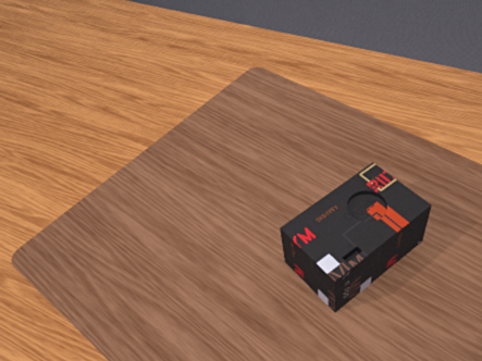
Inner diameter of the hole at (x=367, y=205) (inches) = 1.5
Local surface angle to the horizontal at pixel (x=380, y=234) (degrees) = 0
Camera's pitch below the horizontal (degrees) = 48
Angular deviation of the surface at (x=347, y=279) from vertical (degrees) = 0
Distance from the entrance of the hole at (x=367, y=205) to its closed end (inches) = 0.2
